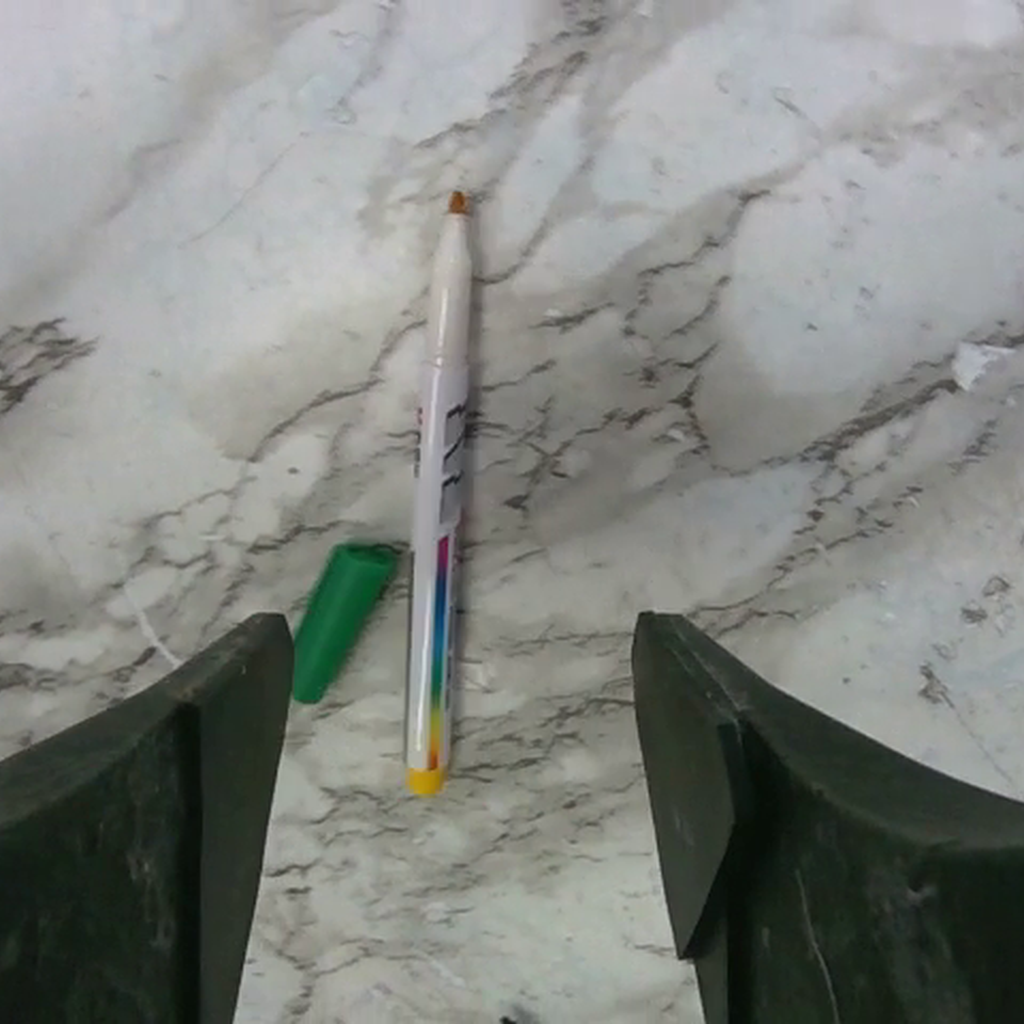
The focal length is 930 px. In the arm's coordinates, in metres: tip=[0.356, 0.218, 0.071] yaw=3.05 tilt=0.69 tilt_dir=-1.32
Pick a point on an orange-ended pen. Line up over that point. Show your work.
Orange-ended pen: pixel (438, 513)
Spot straight below the gripper: (539, 544)
Gap right in the picture ≈ -0.021 m
Gap up in the picture ≈ 0.007 m
Picture right, in the arm's axes = (cos(yaw), sin(yaw)) = (cos(3.05), sin(3.05)) = (-0.996, 0.091)
Picture up, in the arm's axes = (-sin(yaw), cos(yaw)) = (-0.091, -0.996)
Move = gap right × picture right + gap up × picture up = -0.021 × (-0.996, 0.091) + 0.007 × (-0.091, -0.996) = (0.020, -0.009) m
Target = tip + move = (0.356, 0.218) + (0.020, -0.009) = (0.376, 0.209) m
Distance to move = √(0.020² + (-0.009)²) = 0.022 m
Lined up before the move (within 0.02 m)? 0.022 ≥ 0.02, so no
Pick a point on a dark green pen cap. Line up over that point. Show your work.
Dark green pen cap: pixel (340, 615)
Spot straight below the gripper: (539, 544)
Gap right in the picture ≈ -0.044 m
Gap up in the picture ≈ -0.017 m
Picture right, in the arm's axes = (cos(yaw), sin(yaw)) = (cos(3.05), sin(3.05)) = (-0.996, 0.091)
Picture up, in the arm's axes = (-sin(yaw), cos(yaw)) = (-0.091, -0.996)
Move = gap right × picture right + gap up × picture up = -0.044 × (-0.996, 0.091) + (-0.017) × (-0.091, -0.996) = (0.045, 0.013) m
Target = tip + move = (0.356, 0.218) + (0.045, 0.013) = (0.401, 0.231) m
Distance to move = √(0.045² + 0.013²) = 0.047 m
Lined up before the move (within 0.02 m)? 0.047 ≥ 0.02, so no
